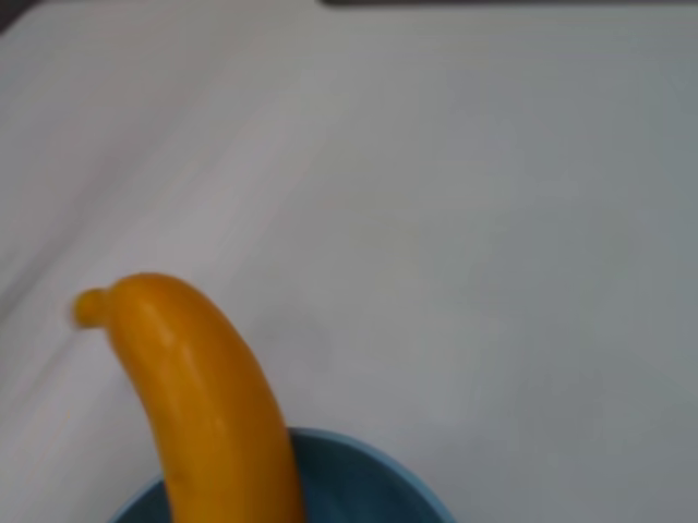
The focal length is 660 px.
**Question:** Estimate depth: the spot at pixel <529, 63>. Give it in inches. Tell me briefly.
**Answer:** From the lens, the spot at pixel <529, 63> is about 16.8 in away.

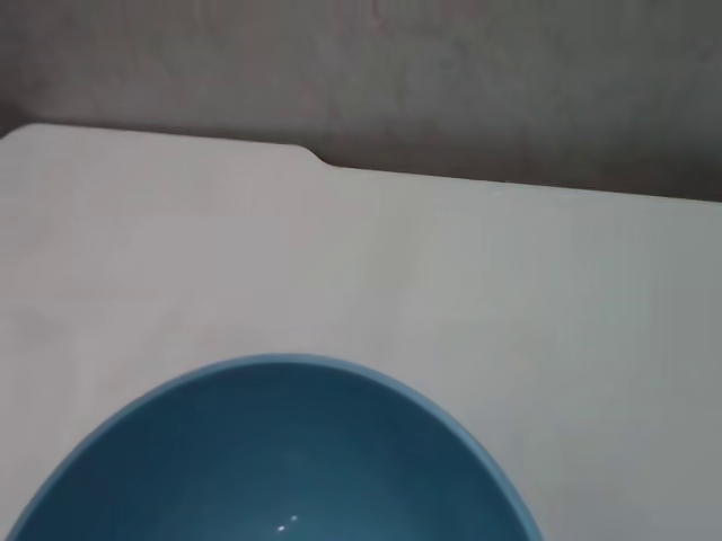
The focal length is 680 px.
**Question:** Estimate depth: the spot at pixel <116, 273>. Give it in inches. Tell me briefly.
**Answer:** From the lens, the spot at pixel <116, 273> is about 20.9 in away.

